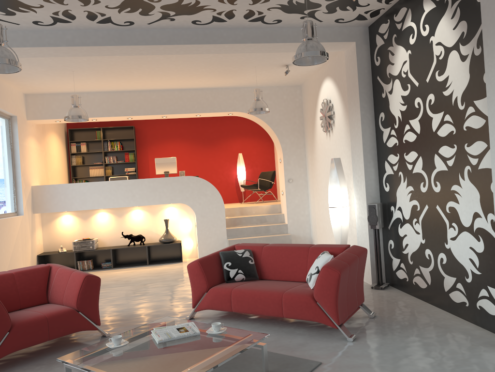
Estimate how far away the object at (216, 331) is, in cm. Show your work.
Opposite edges: (206, 330), (225, 330)
Real size ~ 15.7 cm
Size in the image = 225 - 206 = 19 px
Focal length ~ 430 px
Distance from the camera = focal length * real size / size in the image = 430 * 15.7 / 19 = 355.3 cm
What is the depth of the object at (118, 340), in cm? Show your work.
Opposite edges: (106, 345), (124, 339)
Real size ~ 15.3 cm
Size in the image = sqrt((124 - 106)**2 + (345 - 339)**2) = 19 px
Distance from the camera = focal length * real size / size in the image = 430 * 15.3 / 19 = 346.3 cm
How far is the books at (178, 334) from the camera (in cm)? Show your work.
Opposite edges: (152, 336), (197, 327)
Real size ~ 37.2 cm
Size in the image = sqrt((197 - 152)**2 + (336 - 327)**2) = 46 px
Distance from the camera = focal length * real size / size in the image = 430 * 37.2 / 46 = 347.7 cm
